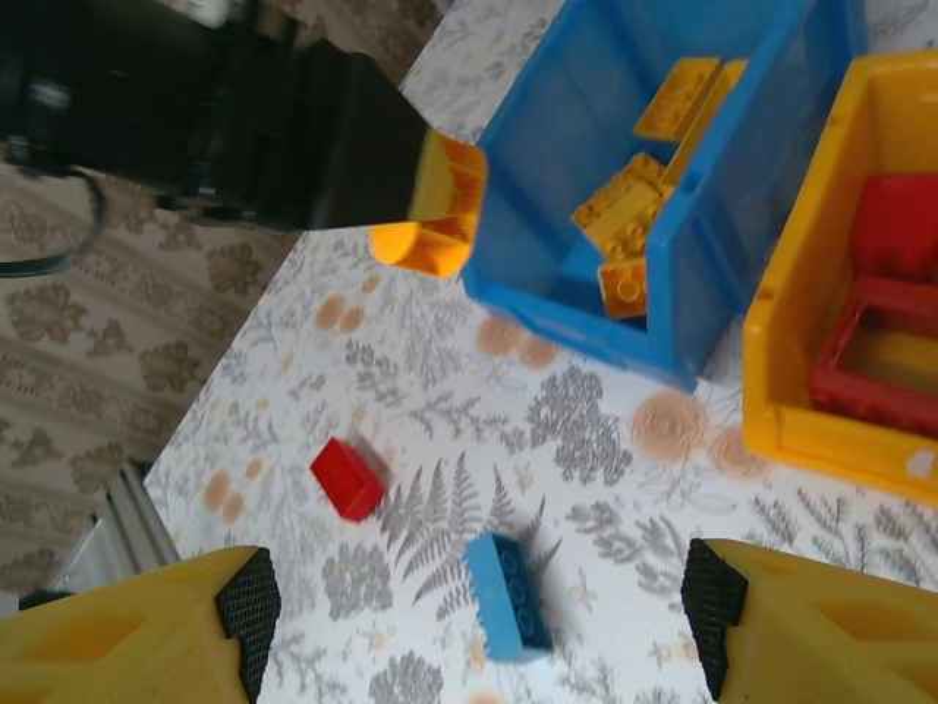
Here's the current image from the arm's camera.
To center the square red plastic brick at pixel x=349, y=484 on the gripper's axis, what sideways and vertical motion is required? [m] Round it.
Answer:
0.09 m to the left, 0.19 m down
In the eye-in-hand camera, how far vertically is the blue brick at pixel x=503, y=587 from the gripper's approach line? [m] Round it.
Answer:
0.17 m down
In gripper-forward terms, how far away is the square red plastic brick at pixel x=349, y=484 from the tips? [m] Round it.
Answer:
approx. 0.27 m
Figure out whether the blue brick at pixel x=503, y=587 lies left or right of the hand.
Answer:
right
